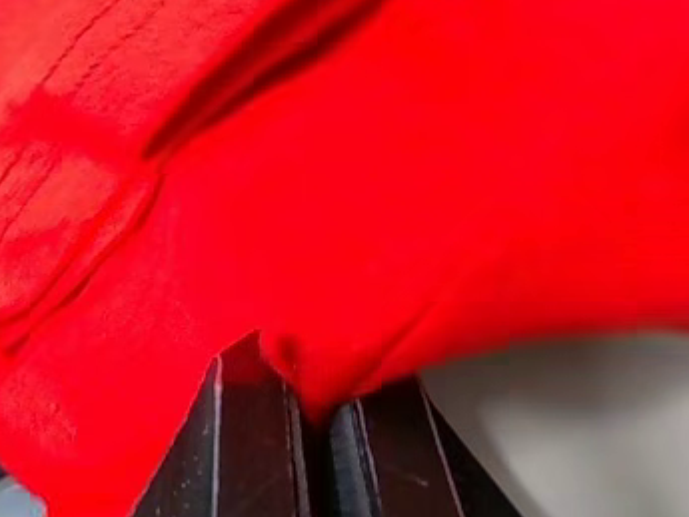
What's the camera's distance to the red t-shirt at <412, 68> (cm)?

approx. 9.4 centimeters

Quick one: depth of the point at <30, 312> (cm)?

approx. 12.1 centimeters

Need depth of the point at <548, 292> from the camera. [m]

approx. 0.081 meters

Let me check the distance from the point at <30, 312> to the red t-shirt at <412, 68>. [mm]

approx. 71 millimeters

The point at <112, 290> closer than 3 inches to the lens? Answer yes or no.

no

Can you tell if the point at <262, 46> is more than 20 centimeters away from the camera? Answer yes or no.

no

